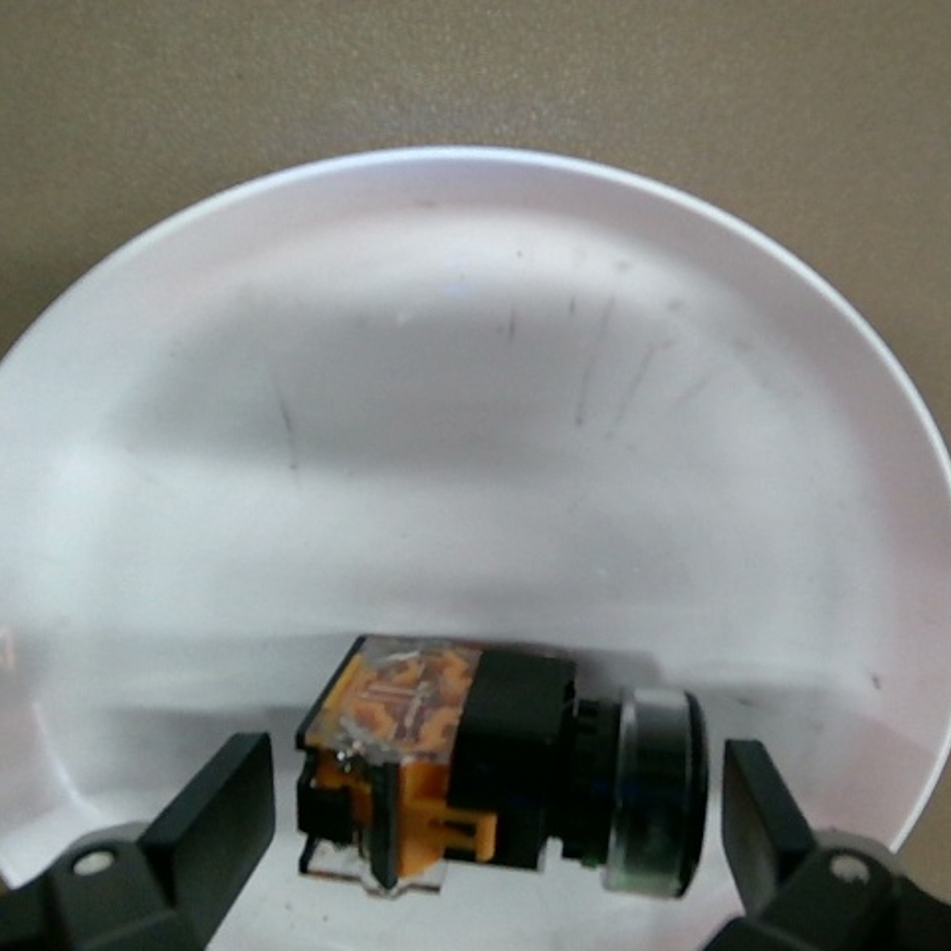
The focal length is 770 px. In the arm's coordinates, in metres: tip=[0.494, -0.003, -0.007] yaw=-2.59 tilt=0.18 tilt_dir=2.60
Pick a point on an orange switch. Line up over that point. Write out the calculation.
Orange switch: at (492, 763)
Where the gripper would land: (505, 758)
Offset right in the image ≈ -0.003 m
Offset up in the image ≈ 0.024 m
Image right, in the arm's axes = (cos(yaw), sin(yaw)) = (cos(-2.59), sin(-2.59)) = (-0.852, -0.524)
Image up, in the arm's axes = (-sin(yaw), cos(yaw)) = (0.524, -0.852)
Move = offset right × image right + offset up × image up = -0.003 × (-0.852, -0.524) + 0.024 × (0.524, -0.852) = (0.015, -0.019) m
Target = tip + move = (0.494, -0.003) + (0.015, -0.019) = (0.509, -0.022) m
Length of the move = √(0.015² + (-0.019)²) = 0.024 m
Lined up to begin with (within 0.02 m)? 0.024 ≥ 0.02, so no
